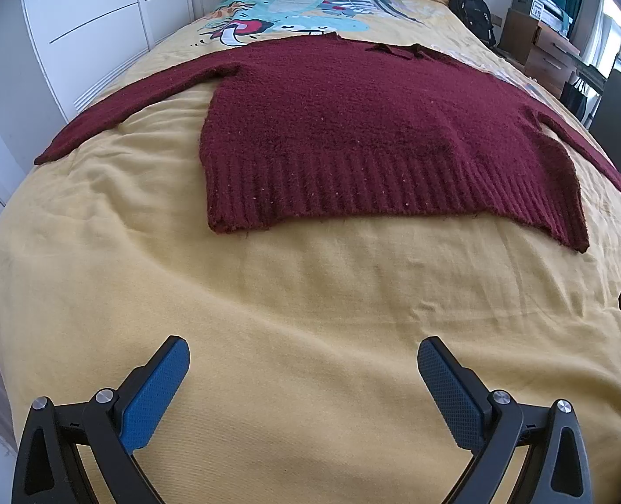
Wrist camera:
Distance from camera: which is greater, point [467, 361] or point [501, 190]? Point [501, 190].
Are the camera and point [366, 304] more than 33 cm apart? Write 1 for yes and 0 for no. 0
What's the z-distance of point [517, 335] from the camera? Approx. 15.2 cm.
